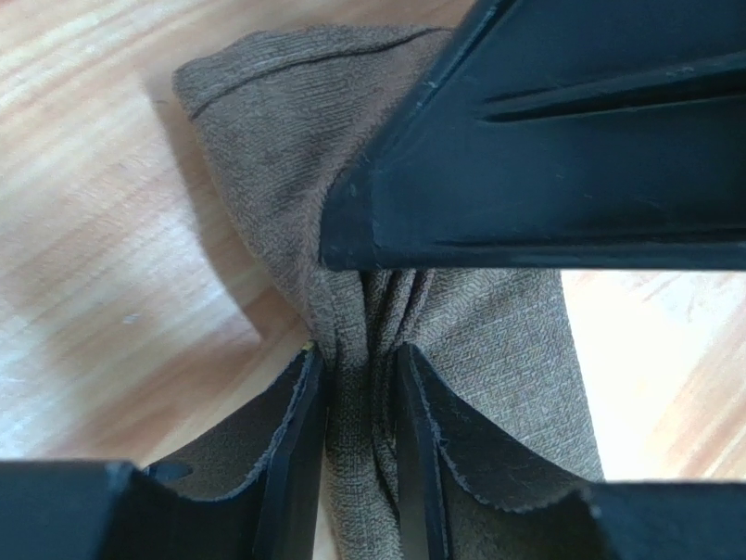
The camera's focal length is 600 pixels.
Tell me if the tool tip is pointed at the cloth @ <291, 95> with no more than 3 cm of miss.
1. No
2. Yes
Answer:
1
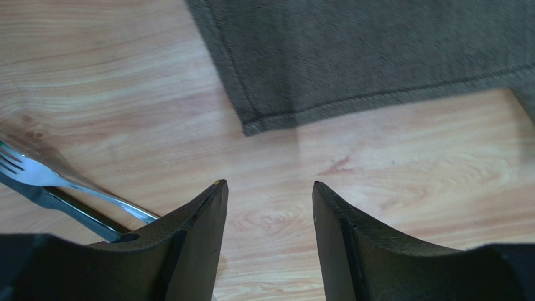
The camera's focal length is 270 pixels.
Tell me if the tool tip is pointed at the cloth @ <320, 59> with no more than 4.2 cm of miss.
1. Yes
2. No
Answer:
2
